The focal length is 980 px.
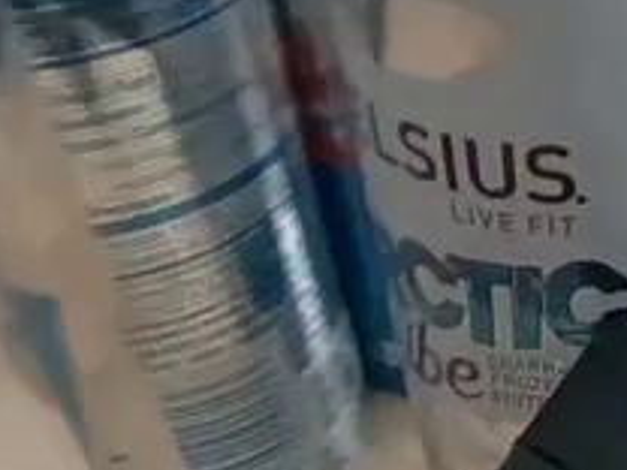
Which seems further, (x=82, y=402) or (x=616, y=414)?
(x=82, y=402)

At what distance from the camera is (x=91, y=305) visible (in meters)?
0.155

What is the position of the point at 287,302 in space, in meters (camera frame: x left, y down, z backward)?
(0.003, 0.011, -0.173)

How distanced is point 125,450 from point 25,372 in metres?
0.077

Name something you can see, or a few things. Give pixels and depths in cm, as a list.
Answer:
- silver can (100, 103): 14.0 cm
- white can (598, 13): 9.7 cm

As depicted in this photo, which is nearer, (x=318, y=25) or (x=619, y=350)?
(x=619, y=350)

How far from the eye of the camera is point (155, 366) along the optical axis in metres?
0.162

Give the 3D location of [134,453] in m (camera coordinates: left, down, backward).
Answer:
(0.027, 0.035, -0.171)

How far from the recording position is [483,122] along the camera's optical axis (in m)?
0.109

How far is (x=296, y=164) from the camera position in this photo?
6.62 inches

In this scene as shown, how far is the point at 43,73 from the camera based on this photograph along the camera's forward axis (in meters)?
0.136

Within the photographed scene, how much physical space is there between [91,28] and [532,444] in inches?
3.40

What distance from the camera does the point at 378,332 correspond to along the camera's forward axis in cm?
19.5

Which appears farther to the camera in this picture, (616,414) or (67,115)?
(67,115)

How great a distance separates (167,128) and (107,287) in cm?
2.5

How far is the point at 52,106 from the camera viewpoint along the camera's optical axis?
5.46 inches

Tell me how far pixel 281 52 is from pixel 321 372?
0.196 ft

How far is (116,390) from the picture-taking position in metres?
0.164
